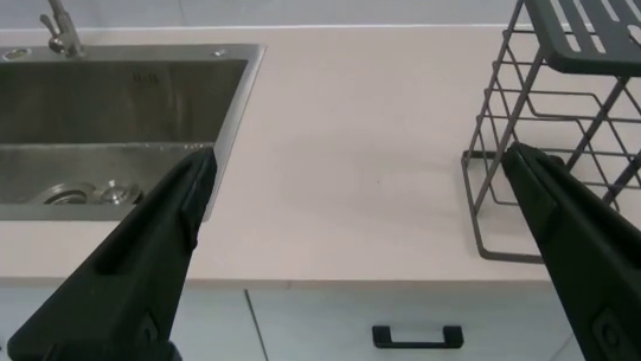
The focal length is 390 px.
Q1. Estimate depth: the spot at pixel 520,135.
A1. 50.6 centimeters

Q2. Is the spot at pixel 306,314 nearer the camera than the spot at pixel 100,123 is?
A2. yes

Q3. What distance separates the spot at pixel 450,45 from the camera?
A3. 70.5 centimeters

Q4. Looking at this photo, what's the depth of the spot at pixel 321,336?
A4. 44.9 centimeters

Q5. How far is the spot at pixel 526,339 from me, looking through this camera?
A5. 45.9 centimeters

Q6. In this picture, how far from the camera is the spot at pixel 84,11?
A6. 75.3 centimeters

